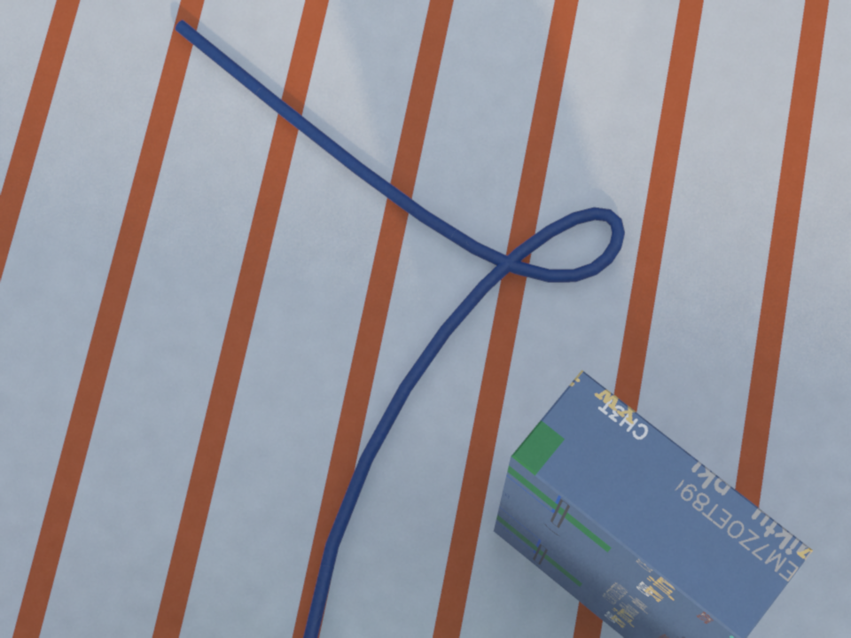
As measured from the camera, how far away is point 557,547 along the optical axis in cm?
59.8

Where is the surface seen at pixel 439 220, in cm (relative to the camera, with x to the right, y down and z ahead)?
(0.6, -4.6, 71.9)

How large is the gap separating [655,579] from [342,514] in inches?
7.96

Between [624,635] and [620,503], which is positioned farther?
[624,635]

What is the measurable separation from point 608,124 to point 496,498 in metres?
0.188

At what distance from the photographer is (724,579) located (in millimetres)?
501

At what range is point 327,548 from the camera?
678mm

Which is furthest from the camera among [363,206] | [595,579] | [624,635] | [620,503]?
[363,206]

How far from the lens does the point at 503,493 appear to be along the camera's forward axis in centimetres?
58.3

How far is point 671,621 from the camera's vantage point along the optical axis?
556mm

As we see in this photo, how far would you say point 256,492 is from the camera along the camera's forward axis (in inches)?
27.19

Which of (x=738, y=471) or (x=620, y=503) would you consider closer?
(x=620, y=503)

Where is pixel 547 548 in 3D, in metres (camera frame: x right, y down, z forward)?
(0.049, 0.091, 0.617)

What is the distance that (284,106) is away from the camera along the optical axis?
735mm

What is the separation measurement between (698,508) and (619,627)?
164 mm

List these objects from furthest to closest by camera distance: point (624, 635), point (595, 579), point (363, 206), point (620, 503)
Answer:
point (363, 206) → point (624, 635) → point (595, 579) → point (620, 503)

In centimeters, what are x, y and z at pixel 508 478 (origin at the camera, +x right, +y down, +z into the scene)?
(2.9, 5.7, 55.0)

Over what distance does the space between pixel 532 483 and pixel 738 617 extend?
81 mm

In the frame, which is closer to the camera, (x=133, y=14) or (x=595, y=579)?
(x=595, y=579)

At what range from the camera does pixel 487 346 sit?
708 mm

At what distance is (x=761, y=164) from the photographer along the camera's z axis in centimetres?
73.1

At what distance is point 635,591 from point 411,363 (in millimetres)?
186

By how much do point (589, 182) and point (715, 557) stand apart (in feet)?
0.878
